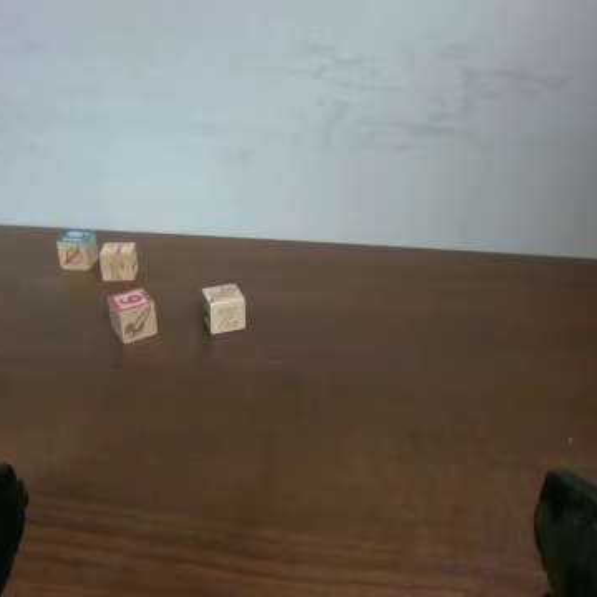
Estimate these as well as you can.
<question>Ignore everything else; how wide is the pale wooden cube at pixel (224, 299)? No need to be exact. Say it as you would aloud.</question>
<answer>Thirty-four millimetres</answer>
<question>Is it the animal block at pixel (77, 242) or the pale wooden cube at pixel (224, 299) that's farther from the camera?</question>
<answer>The animal block</answer>
<question>what's the real distance the pale wooden cube at pixel (224, 299) to the animal block at pixel (77, 242)
No need to be exact. Say it as you would aloud.</question>
<answer>One hundred ninety-two millimetres</answer>
